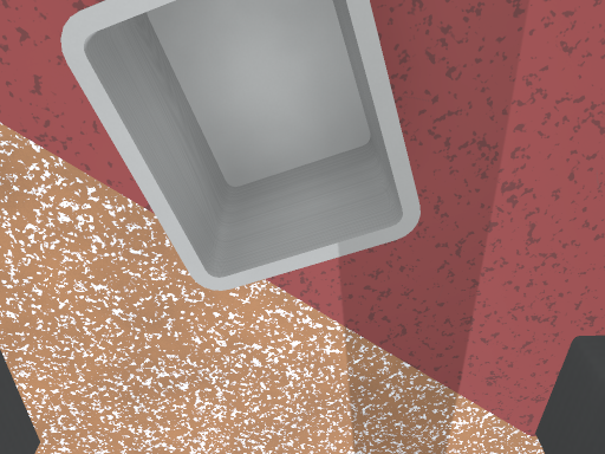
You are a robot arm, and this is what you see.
Measured sideways from the fingers, the position of point [599, 280] is seven inches right.
The planar move that aligns the end effector with point [524, 438] is six inches right and nine inches down.
The axial distance from the jaws to point [524, 438] is six inches.
The left/right displacement of point [417, 116] relative to the tool tip is two inches right.
